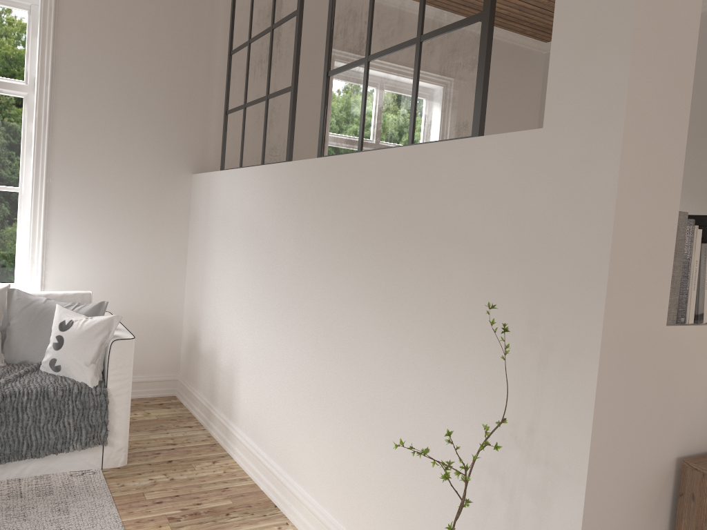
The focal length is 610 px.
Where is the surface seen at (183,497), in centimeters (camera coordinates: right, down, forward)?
(-75, 103, 272)

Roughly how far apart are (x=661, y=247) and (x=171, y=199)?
336 cm

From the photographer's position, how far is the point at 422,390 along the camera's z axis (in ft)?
6.15

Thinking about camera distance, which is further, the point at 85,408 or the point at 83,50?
the point at 83,50

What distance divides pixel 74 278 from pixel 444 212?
2896 millimetres

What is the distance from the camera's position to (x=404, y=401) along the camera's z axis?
195cm

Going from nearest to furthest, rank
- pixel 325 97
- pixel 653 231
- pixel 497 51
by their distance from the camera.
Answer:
pixel 653 231, pixel 325 97, pixel 497 51

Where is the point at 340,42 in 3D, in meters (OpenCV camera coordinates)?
(-0.06, -0.97, 2.68)

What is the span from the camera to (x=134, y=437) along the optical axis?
11.2 feet

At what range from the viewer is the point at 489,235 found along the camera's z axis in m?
1.65

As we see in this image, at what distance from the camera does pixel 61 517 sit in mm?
2450

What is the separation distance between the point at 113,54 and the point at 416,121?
2.57 metres

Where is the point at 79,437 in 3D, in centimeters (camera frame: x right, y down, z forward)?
(-128, 80, 285)

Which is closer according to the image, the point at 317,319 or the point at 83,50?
the point at 317,319

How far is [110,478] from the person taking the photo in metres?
2.85

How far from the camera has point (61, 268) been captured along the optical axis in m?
3.83

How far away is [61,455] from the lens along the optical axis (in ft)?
9.39

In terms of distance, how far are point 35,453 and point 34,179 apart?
69.1 inches

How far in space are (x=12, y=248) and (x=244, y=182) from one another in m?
1.70

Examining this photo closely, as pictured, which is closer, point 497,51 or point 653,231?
point 653,231

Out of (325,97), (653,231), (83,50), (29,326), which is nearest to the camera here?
(653,231)

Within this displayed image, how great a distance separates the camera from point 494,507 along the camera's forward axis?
5.23 feet

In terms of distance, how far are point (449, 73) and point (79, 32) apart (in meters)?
2.76
